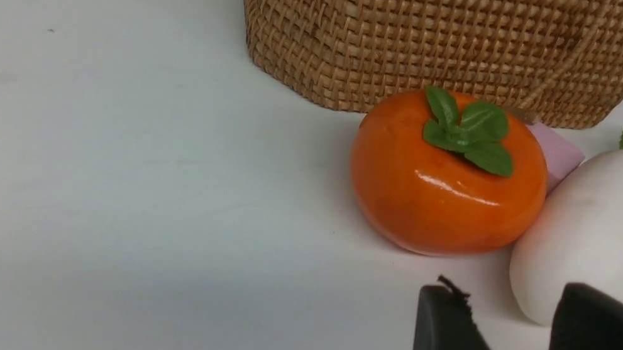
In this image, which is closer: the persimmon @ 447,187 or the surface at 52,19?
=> persimmon @ 447,187
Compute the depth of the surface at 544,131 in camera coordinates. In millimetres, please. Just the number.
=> 308
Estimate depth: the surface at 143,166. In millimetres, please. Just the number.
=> 263
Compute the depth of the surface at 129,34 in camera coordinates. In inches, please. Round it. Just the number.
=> 13
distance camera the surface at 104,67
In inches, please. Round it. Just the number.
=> 12
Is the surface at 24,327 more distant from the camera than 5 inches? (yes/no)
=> yes
